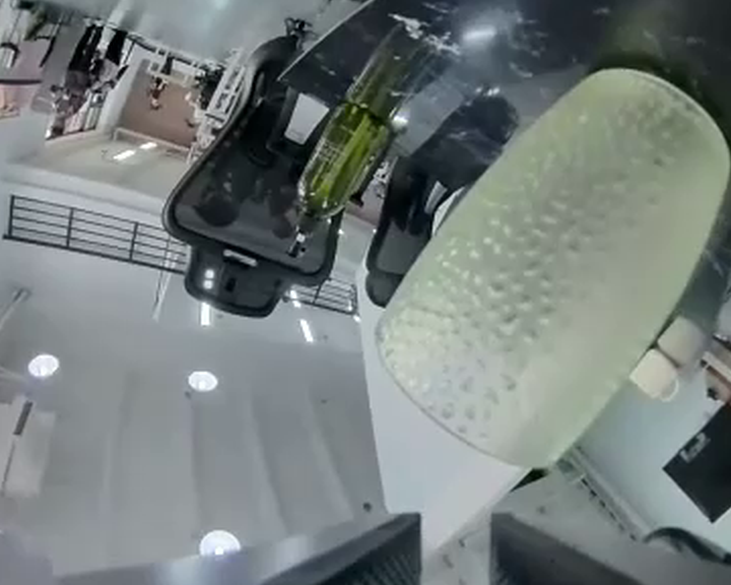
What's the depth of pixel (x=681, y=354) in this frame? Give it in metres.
0.404 metres
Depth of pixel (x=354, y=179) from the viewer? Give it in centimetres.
35.9 centimetres
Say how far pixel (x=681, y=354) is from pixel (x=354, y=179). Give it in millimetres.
680 millimetres
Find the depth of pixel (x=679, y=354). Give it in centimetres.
40.7 centimetres
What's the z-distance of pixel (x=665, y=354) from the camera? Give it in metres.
0.431 metres
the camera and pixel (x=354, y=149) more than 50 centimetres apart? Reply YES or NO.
NO
